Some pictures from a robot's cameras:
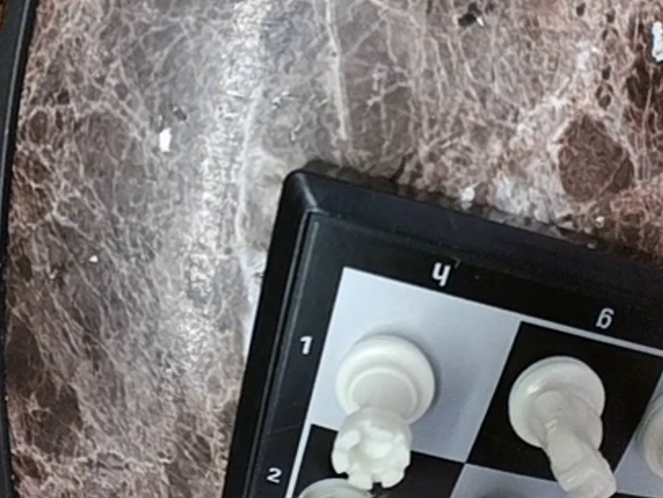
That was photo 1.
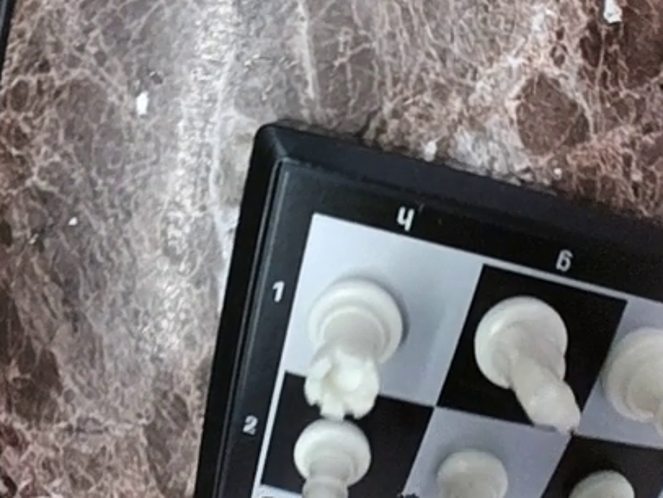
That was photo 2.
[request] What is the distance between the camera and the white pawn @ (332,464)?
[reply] 10.7 cm.
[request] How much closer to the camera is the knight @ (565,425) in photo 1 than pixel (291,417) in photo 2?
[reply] 3.9 cm.
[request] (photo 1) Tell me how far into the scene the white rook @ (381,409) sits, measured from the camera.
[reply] 7.9 cm.
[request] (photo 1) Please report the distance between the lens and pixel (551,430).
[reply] 7.6 cm.
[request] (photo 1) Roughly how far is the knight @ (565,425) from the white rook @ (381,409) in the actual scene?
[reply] 2.8 cm.
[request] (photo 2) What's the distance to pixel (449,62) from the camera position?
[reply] 10.9 cm.
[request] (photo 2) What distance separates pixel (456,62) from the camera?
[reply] 10.8 cm.
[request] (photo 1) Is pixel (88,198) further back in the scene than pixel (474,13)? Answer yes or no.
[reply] Yes.
